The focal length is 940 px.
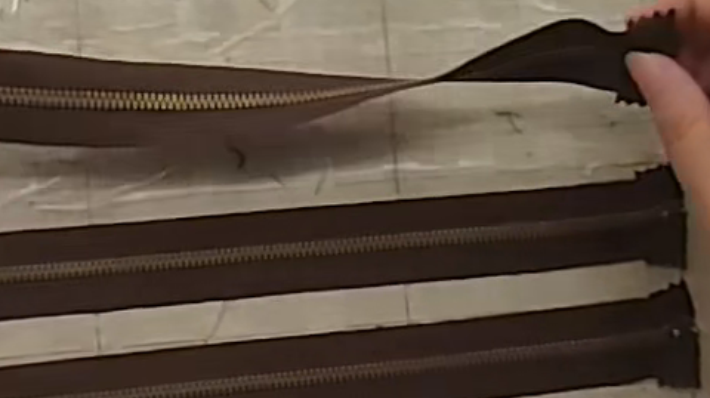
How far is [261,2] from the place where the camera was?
36.4cm

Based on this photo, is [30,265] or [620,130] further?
[620,130]

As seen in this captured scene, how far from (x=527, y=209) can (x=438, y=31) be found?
7.9 centimetres

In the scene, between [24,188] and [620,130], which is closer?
[24,188]

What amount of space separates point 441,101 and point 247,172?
0.081 m

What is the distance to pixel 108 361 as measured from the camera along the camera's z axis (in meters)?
0.349

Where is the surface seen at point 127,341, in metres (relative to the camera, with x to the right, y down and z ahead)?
(-0.085, 0.053, 0.351)

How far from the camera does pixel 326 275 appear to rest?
0.363 m

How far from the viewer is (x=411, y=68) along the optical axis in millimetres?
371

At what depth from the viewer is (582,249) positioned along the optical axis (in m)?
0.382

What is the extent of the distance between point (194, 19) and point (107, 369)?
137mm

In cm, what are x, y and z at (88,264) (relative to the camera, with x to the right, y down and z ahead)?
(-10.0, 2.4, 34.9)

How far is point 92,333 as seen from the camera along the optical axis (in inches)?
13.70

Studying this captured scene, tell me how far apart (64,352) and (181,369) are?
4.4cm

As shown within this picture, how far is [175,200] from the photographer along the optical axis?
1.163 ft

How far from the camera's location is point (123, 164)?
353mm

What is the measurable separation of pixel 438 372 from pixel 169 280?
0.110m

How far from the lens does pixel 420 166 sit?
1.219 ft

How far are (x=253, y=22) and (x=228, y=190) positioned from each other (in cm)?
6.5

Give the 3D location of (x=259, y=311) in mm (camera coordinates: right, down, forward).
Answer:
(-36, 43, 358)
